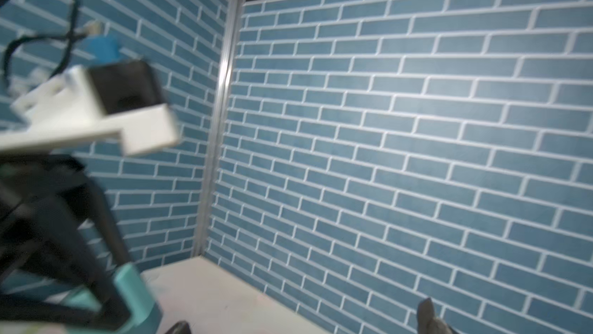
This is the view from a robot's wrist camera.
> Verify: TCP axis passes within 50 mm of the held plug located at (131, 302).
no
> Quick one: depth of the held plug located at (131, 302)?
~146 mm
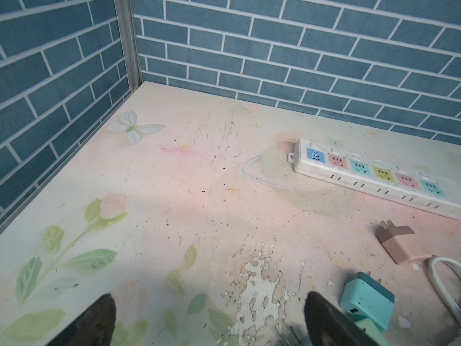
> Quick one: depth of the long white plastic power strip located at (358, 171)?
~354 mm
